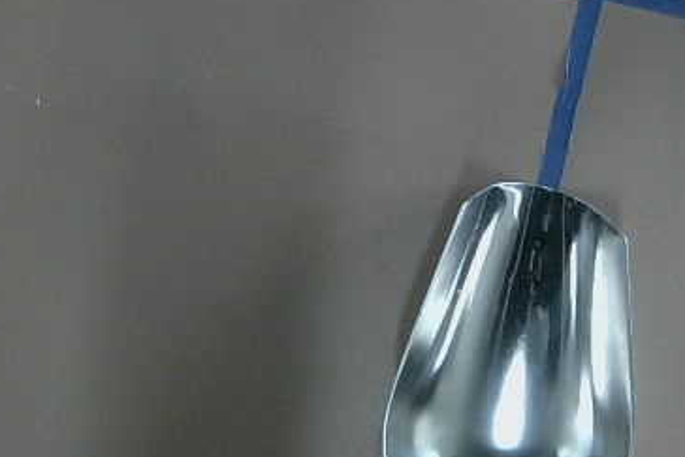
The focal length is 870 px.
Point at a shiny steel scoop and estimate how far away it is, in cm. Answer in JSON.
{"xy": [509, 412], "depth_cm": 34.9}
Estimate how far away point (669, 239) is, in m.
0.377
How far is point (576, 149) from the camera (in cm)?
37.6
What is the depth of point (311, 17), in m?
0.373
